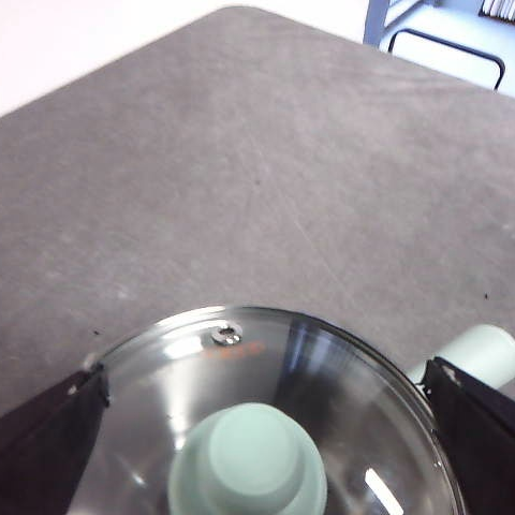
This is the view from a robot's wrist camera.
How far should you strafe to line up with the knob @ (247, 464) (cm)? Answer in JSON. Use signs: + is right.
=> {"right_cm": -0.7}
